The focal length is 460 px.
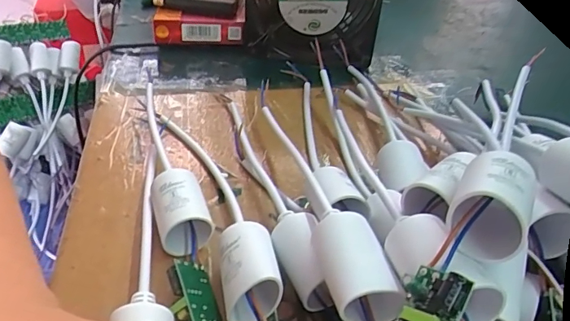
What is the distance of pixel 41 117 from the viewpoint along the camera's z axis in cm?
66.2

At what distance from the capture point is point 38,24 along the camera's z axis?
68.9 centimetres

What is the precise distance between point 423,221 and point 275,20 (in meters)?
0.29

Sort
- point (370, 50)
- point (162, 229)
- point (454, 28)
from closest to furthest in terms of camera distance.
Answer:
point (162, 229)
point (370, 50)
point (454, 28)

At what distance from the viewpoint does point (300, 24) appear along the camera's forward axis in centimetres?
41.3

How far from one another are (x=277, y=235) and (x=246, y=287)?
0.04 metres

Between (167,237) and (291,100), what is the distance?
17.7 cm

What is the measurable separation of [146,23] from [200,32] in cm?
9.3

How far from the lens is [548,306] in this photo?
201mm

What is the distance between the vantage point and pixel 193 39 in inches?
17.25

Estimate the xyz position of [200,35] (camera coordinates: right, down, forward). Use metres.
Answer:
(-0.079, -0.117, 0.433)

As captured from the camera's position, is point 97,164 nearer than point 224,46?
Yes

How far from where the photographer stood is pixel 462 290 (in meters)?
0.15

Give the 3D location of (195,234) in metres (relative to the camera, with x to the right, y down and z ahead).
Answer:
(-0.049, 0.040, 0.249)

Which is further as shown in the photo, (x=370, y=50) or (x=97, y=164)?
(x=370, y=50)

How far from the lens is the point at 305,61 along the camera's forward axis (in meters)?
0.44

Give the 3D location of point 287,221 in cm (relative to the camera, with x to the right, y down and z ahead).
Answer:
(0.1, 3.2, 24.1)

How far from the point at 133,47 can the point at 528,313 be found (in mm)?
385

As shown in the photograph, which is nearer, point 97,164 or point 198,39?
point 97,164

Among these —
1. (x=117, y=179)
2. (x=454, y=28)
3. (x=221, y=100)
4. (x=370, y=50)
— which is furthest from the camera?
(x=454, y=28)

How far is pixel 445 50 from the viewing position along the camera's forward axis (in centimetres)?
48.3

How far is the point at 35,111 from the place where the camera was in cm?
66.0

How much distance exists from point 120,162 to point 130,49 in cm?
16.8
